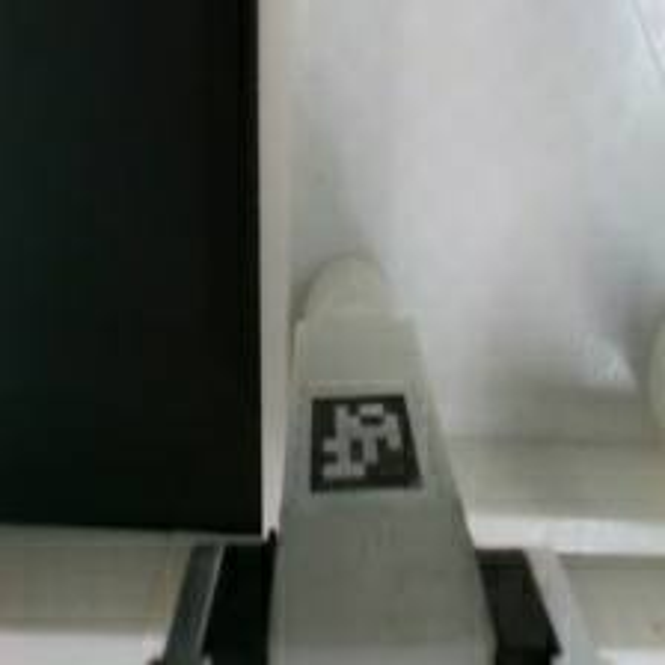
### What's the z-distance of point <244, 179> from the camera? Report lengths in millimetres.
Roughly 140 mm.

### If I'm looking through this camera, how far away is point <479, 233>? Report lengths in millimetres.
Roughly 142 mm.

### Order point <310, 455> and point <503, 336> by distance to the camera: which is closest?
Point <310, 455>.

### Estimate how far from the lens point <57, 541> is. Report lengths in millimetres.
Roughly 159 mm.

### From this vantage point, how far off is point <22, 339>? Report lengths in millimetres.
Roughly 150 mm.

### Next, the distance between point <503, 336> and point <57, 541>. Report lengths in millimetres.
Roughly 152 mm.

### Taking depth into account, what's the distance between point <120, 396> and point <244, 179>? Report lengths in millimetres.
Roughly 59 mm.

